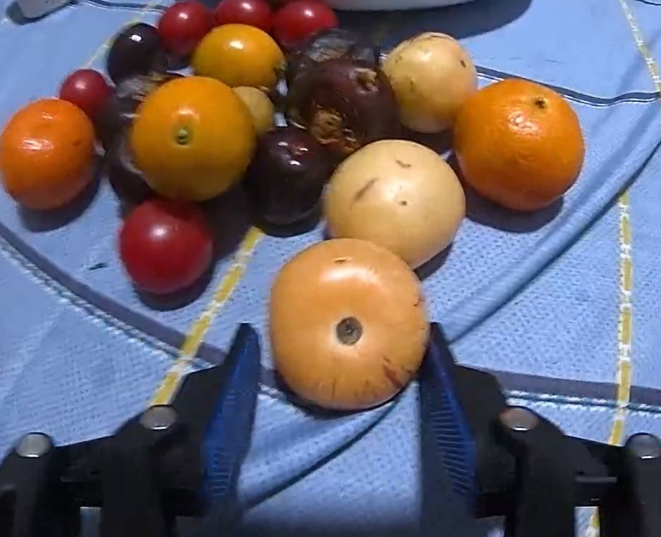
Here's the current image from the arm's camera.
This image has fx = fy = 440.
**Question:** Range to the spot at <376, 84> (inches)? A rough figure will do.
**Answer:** 5 in

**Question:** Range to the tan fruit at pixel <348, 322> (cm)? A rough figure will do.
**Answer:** 10 cm

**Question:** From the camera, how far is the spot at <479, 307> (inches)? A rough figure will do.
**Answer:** 5 in

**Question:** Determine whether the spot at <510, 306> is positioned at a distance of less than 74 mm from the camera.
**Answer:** nope

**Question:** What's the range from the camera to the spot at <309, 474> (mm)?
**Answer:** 112 mm

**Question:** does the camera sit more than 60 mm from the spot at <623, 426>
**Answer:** yep

